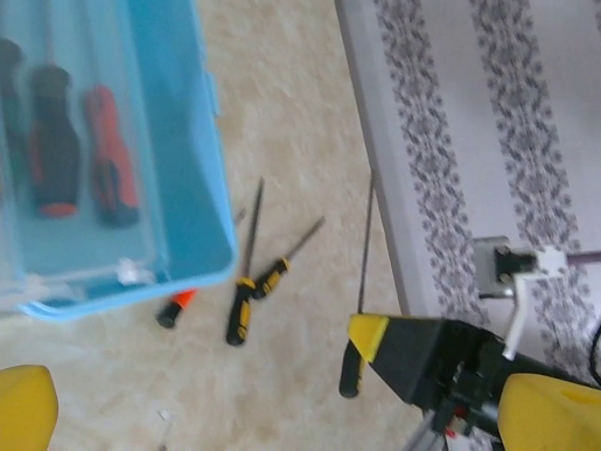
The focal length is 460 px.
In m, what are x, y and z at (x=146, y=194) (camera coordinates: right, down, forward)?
(-0.121, -0.024, 0.353)

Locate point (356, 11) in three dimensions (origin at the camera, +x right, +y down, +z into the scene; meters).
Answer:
(0.089, -0.342, 0.737)

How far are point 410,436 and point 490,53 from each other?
0.543 metres

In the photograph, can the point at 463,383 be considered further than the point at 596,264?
No

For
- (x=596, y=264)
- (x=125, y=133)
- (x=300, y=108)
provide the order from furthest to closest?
(x=596, y=264) > (x=300, y=108) > (x=125, y=133)

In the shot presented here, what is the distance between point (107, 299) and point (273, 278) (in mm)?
222

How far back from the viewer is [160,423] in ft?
1.086

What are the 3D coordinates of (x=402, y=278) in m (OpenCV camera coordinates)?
(0.160, 0.084, 0.738)

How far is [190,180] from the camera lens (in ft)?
1.123

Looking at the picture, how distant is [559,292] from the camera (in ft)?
2.074

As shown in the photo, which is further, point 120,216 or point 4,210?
point 120,216

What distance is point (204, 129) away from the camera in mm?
331

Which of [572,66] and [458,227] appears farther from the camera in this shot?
[458,227]

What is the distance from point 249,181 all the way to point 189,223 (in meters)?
0.127

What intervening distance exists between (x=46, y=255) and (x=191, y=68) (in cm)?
16.5

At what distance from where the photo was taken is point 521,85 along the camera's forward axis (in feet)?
2.053

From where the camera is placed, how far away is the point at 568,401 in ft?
0.263

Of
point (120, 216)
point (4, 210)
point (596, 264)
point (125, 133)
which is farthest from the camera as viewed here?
point (596, 264)

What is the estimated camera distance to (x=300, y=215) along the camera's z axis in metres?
0.524

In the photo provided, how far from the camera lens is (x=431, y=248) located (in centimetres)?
72.1

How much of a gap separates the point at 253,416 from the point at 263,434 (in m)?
0.021

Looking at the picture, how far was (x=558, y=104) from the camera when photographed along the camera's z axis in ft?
1.985

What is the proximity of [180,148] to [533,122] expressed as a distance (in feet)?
1.618
